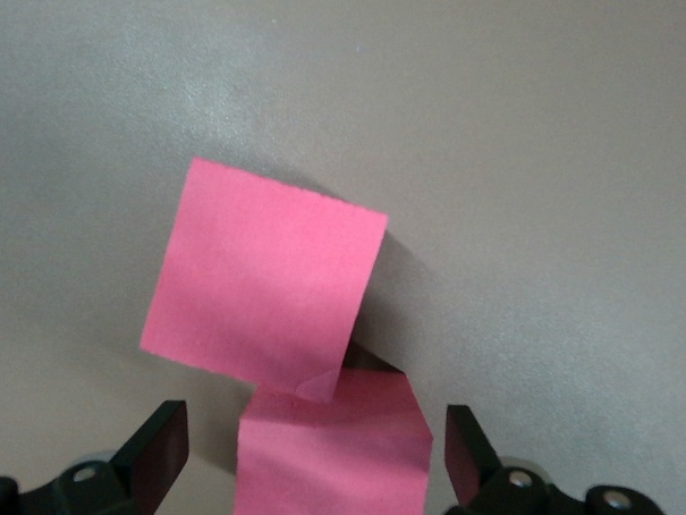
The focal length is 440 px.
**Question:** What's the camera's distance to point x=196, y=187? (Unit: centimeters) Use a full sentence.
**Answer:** From the viewpoint of this photo, point x=196, y=187 is 12.6 centimeters away.

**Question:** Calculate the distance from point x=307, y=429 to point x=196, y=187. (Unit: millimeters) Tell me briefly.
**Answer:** Straight-line distance, point x=307, y=429 to point x=196, y=187: 78 millimeters.

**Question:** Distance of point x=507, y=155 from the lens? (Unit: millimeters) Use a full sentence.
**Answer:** In camera coordinates, point x=507, y=155 has a depth of 186 millimeters.

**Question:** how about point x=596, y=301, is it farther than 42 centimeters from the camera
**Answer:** no

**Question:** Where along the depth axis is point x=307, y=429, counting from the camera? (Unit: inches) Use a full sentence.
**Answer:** The distance from the camera to point x=307, y=429 is 5.1 inches.

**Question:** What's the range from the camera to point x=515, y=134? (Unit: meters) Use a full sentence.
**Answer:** From where the picture was taken, point x=515, y=134 is about 0.186 meters away.

